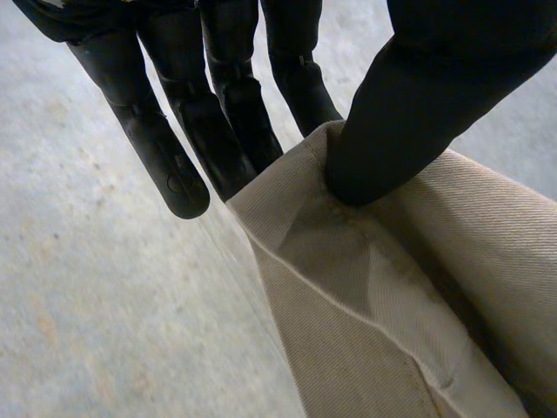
### depth of the spot at [146, 230]
Report lengths in centimeters.
71.6 cm

### depth of the spot at [219, 391]
Report lengths in centimeters.
62.8 cm

### depth of the spot at [82, 133]
Report lengths in centimeters.
76.8 cm

### depth of the spot at [293, 389]
Report lengths in centimeters.
65.2 cm

### depth of the spot at [229, 291]
Report lengths in centimeters.
70.0 cm

### depth of the spot at [169, 220]
Report lengths in centimeters.
73.2 cm

### Depth estimate for the spot at [42, 220], please. Report lengths in centimeters.
68.3 cm

### Let me check the distance from the spot at [146, 230] to the spot at [293, 389]. Report lengths in centimeters.
43.5 cm

